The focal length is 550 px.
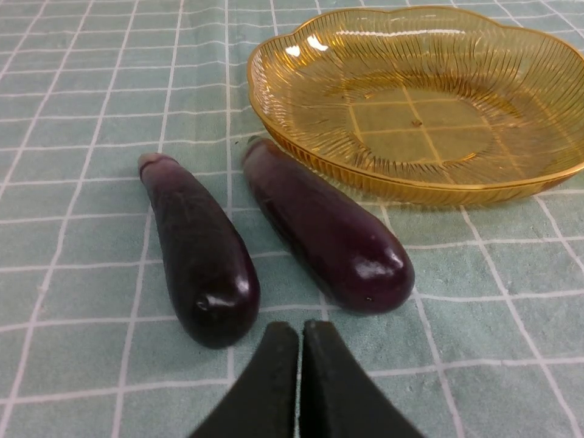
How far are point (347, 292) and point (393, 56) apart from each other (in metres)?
0.27

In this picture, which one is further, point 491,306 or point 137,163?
point 137,163

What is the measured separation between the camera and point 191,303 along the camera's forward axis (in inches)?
9.34

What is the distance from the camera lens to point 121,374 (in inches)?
9.68

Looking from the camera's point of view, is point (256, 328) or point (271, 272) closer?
point (256, 328)

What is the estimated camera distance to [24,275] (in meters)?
0.29

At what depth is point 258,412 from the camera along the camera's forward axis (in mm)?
79

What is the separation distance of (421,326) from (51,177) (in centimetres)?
25.0

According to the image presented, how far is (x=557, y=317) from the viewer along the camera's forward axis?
27.1 centimetres

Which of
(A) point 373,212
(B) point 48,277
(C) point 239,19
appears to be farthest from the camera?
(C) point 239,19

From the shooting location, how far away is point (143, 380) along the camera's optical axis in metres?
0.24

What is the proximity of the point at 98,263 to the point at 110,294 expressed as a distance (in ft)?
0.08

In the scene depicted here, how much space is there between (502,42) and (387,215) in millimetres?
210

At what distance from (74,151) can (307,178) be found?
180 millimetres

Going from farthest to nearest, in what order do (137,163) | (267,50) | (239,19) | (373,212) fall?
(239,19)
(267,50)
(137,163)
(373,212)

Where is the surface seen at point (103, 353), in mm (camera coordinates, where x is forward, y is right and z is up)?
(255, -87, -62)

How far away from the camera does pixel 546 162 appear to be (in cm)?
35.8

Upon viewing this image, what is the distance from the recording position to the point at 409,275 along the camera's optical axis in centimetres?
25.2

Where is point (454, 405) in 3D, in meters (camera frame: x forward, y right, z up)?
(0.235, 0.069, -0.080)

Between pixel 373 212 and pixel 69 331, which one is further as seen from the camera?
pixel 373 212

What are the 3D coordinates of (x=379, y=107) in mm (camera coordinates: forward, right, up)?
(422, 67, 85)

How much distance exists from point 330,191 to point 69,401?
15.7cm

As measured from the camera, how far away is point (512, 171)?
1.177ft
